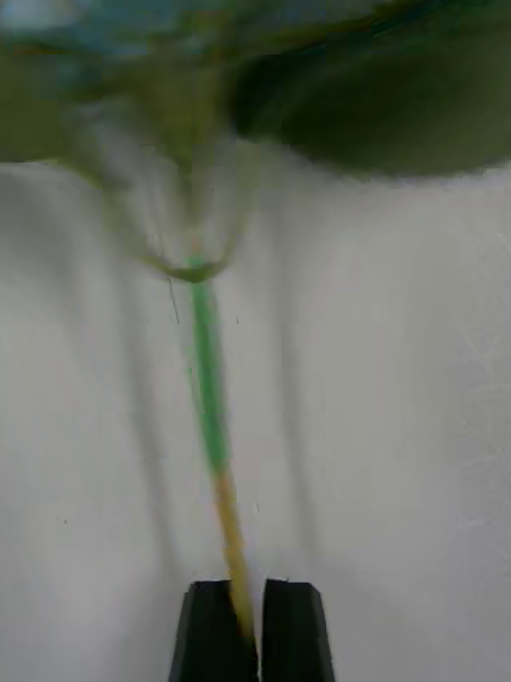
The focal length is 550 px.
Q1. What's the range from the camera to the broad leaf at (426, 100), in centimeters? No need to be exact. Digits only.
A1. 12

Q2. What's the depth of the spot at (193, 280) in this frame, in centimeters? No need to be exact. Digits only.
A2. 12

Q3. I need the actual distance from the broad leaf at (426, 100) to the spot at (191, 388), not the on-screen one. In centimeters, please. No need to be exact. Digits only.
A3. 8

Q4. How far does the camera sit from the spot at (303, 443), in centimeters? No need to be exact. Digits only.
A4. 12

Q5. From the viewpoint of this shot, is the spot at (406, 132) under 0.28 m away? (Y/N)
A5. Y

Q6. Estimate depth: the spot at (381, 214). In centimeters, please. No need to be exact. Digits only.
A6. 12

